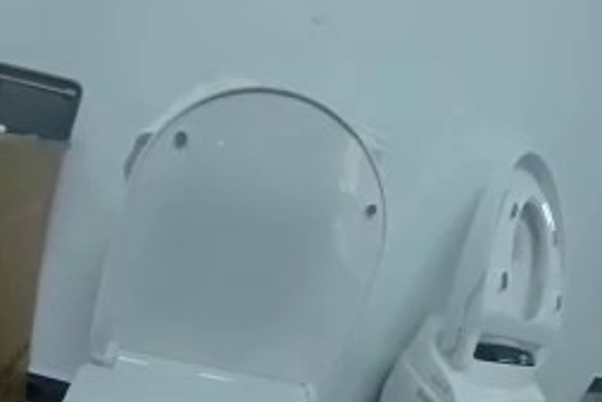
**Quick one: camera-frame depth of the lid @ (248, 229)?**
Around 455 millimeters.

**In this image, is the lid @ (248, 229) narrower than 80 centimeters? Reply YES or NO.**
YES

